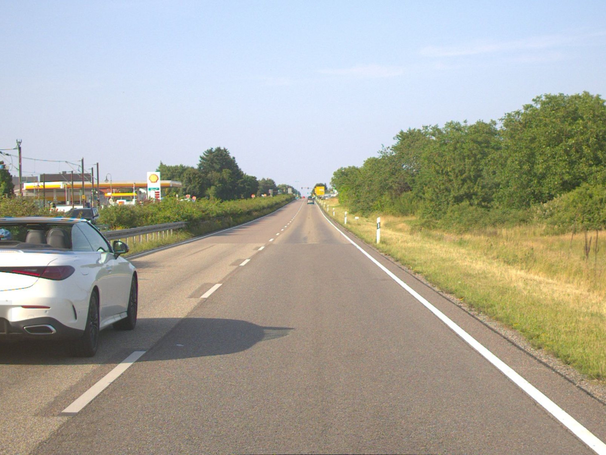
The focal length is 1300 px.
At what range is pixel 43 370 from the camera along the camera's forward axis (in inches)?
468

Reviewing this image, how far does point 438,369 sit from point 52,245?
12.8ft

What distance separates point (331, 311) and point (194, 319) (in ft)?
7.27

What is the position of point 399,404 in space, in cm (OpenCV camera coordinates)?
(73, 134, 986)

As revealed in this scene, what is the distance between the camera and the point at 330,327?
16.0 meters

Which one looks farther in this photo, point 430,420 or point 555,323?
point 555,323

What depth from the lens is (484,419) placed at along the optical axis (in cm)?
921

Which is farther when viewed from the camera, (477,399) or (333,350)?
(333,350)

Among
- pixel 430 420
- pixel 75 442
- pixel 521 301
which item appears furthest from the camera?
pixel 521 301

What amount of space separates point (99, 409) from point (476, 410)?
2.81m

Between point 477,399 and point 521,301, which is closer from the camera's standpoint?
point 477,399

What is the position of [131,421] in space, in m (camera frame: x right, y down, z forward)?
(-1.21, 1.35, 9.16)

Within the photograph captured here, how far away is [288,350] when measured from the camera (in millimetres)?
13533

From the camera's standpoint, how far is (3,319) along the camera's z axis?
35.5ft

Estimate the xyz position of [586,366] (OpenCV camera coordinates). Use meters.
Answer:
(2.66, 1.30, 12.17)

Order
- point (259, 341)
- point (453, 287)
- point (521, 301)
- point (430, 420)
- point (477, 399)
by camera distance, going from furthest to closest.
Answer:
1. point (453, 287)
2. point (521, 301)
3. point (259, 341)
4. point (477, 399)
5. point (430, 420)

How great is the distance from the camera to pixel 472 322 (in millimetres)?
16745

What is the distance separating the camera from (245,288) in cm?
2329

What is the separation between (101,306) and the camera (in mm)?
12743

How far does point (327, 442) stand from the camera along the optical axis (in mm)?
8322

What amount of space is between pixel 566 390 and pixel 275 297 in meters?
10.4

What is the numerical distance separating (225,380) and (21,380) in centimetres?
175

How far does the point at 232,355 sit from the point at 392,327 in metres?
3.55
